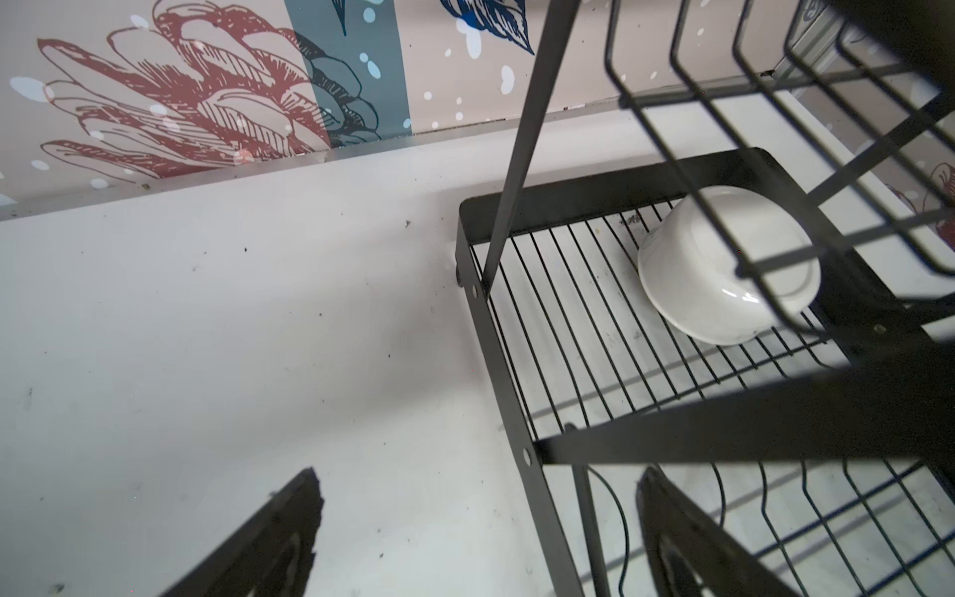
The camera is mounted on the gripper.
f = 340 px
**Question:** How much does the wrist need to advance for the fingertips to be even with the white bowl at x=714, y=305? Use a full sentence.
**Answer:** Along the tool axis, the white bowl at x=714, y=305 sits beyond the tool tip by 5.2 in.

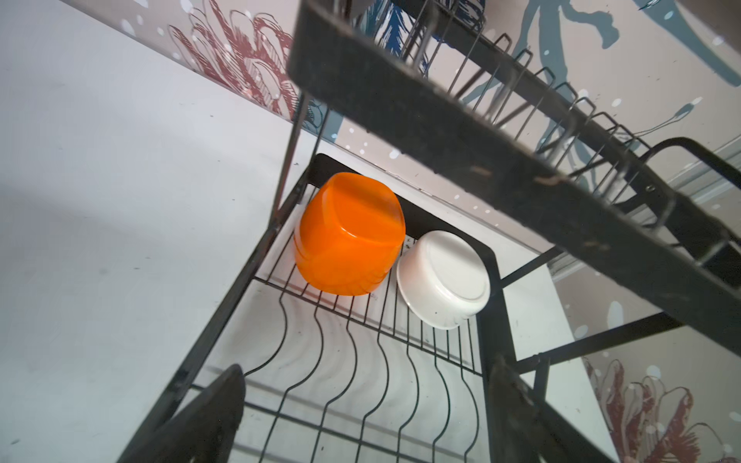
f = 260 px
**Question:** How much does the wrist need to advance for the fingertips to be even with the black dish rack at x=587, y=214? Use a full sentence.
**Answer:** Along the tool axis, the black dish rack at x=587, y=214 sits beyond the tool tip by 0.2 in.

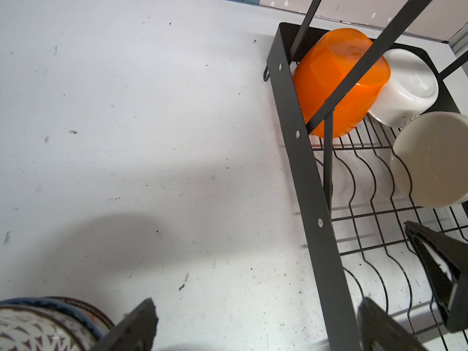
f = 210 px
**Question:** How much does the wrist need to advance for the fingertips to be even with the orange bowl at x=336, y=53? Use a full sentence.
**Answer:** Along the tool axis, the orange bowl at x=336, y=53 sits beyond the tool tip by 8.3 in.

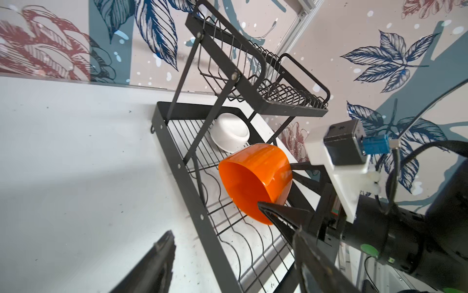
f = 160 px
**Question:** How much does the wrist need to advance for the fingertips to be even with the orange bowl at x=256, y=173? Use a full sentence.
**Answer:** Along the tool axis, the orange bowl at x=256, y=173 sits beyond the tool tip by 4.5 in.

